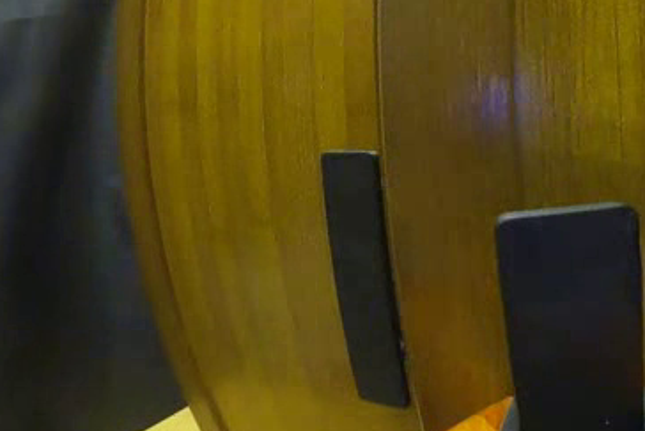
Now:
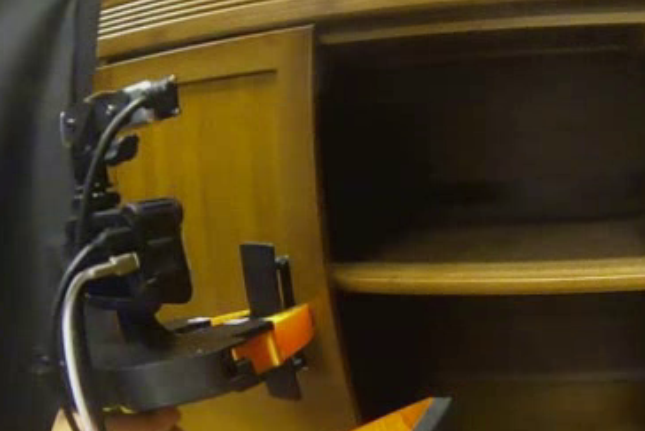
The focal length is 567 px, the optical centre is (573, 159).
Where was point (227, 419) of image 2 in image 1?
[290, 409]
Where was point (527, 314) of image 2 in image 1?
out of view
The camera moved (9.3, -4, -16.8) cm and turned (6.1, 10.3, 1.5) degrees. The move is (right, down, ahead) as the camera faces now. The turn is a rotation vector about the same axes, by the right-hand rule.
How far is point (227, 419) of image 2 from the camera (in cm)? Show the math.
In image 1: (290, 409)
Lens distortion: too large to triangulate
Depth: about 43.9 cm
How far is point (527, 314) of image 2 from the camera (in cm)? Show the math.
In image 1: out of view, so can't triangulate
Depth: about 84.1 cm
